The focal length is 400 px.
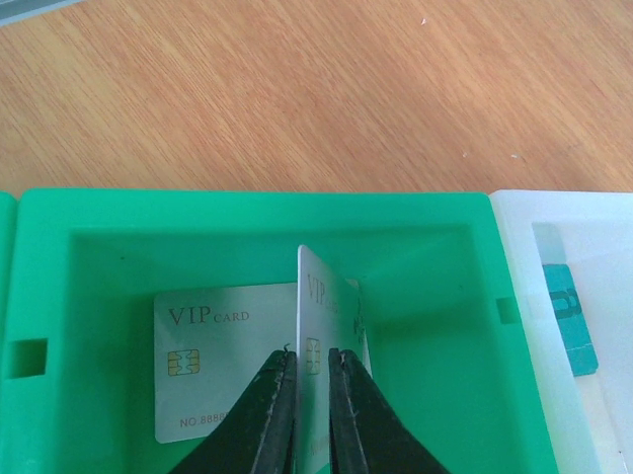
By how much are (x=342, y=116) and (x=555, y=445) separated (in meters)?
0.164

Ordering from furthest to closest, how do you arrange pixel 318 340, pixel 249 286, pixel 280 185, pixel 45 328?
1. pixel 280 185
2. pixel 249 286
3. pixel 318 340
4. pixel 45 328

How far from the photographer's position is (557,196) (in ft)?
0.415

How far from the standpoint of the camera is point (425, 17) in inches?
9.79

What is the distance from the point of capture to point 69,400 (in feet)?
0.253

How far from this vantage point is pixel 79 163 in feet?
0.534

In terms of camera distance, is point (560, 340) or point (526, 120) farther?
point (526, 120)

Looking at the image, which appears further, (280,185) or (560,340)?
(280,185)

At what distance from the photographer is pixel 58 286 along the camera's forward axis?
0.078 metres

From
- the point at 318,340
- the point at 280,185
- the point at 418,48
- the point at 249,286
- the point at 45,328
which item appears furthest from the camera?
the point at 418,48

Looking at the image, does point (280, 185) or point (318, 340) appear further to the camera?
point (280, 185)

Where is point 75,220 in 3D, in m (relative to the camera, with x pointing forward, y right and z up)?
(0.083, -0.051, 0.004)

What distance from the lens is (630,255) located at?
0.595ft

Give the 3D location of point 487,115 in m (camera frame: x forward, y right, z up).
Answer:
(0.237, 0.103, 0.073)

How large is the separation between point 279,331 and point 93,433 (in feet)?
0.260

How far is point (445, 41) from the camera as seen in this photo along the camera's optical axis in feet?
0.810

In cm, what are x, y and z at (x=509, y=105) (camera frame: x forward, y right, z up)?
(24.5, 12.0, 8.1)

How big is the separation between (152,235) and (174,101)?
0.116 meters

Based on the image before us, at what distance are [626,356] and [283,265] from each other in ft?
0.573

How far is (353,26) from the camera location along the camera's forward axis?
0.229 metres

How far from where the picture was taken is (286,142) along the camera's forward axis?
0.635 feet

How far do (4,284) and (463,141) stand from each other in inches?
8.57
